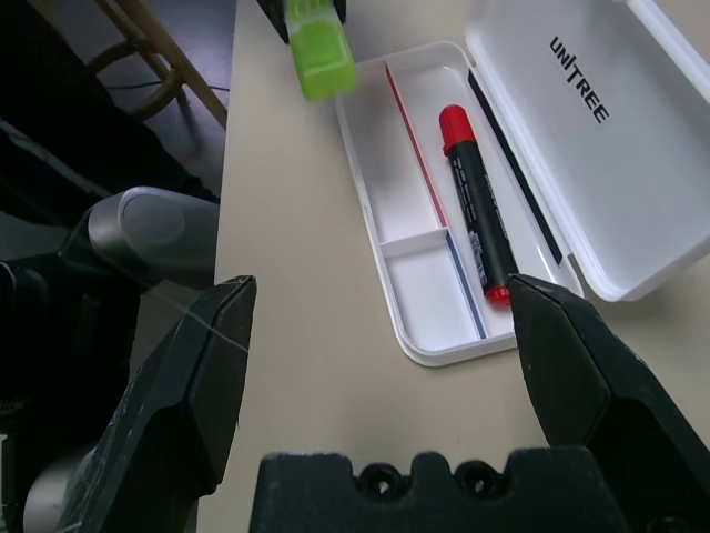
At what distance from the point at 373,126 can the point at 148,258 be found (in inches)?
9.93

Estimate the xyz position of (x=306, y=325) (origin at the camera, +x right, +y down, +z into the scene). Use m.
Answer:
(-0.020, 0.030, 0.218)

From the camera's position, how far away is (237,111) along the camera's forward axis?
0.297 meters

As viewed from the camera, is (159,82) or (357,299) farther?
(159,82)

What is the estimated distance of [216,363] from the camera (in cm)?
8.9

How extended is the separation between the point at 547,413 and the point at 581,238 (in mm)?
127

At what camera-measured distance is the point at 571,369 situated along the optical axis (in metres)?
0.089

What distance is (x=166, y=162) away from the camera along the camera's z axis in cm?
103.7

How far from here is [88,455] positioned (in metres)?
0.310

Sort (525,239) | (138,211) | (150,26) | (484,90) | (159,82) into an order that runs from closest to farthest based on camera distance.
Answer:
(525,239)
(484,90)
(138,211)
(150,26)
(159,82)

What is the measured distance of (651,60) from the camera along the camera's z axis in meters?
0.153

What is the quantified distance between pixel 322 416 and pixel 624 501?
0.450ft

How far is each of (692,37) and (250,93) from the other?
0.281 metres

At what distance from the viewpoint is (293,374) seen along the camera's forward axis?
207 millimetres

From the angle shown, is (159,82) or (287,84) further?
(159,82)

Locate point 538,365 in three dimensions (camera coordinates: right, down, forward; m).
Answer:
(0.045, 0.024, 0.103)

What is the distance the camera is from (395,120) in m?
0.269

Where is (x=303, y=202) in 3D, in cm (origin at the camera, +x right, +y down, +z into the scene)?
(-2.6, -3.7, 25.4)

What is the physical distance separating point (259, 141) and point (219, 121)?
43.38 inches

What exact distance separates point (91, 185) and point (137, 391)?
1.097 meters

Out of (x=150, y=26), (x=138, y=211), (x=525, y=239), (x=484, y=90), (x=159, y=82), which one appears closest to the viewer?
(x=525, y=239)

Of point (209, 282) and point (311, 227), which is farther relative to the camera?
point (209, 282)

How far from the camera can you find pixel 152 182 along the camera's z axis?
1.014 m
